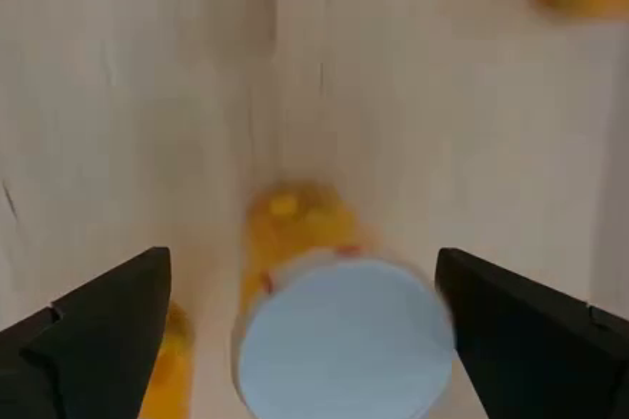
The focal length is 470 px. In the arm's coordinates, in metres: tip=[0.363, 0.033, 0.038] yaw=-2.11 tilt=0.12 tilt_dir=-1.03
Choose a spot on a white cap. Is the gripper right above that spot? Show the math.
White cap: pixel (346, 345)
Where the gripper would land: (310, 265)
Offset right in the image ≈ 0.005 m
Offset up in the image ≈ -0.009 m
Image right, in the arm's axes = (cos(yaw), sin(yaw)) = (cos(-2.11), sin(-2.11)) = (-0.513, -0.858)
Image up, in the arm's axes = (-sin(yaw), cos(yaw)) = (0.858, -0.513)
Move = offset right × image right + offset up × image up = 0.005 × (-0.513, -0.858) + (-0.009) × (0.858, -0.513) = (-0.010, 0.000) m
New position = tip + move = (0.363, 0.033) + (-0.010, 0.000) = (0.353, 0.033) m
Distance to move = √((-0.010)² + 0.000²) = 0.010 m
Lined up (within 0.02 m)? 0.010 < 0.02, so yes
